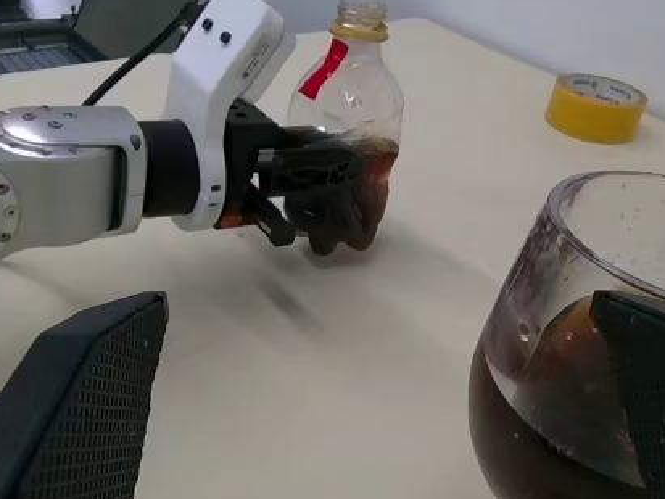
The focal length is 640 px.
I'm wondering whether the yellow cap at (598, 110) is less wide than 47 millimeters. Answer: no
